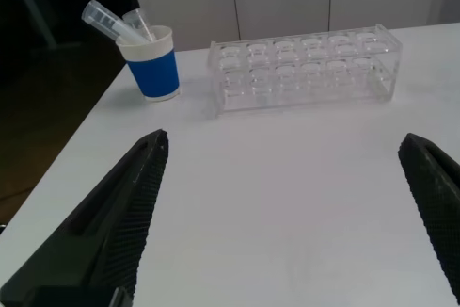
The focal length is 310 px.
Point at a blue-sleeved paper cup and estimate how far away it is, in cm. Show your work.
Pixel: (149, 57)
Endpoints: (146, 44), (165, 99)
Apparent size = √((165 − 146)² + (99 − 44)²) = 58 px
True size ≈ 8.5 cm
Depth = focal length × true size ÷ apparent size = 310 × 8.5 ÷ 58 = 45.4 cm
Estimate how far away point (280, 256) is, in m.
0.25
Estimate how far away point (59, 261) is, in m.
0.07
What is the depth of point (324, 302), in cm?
21.9
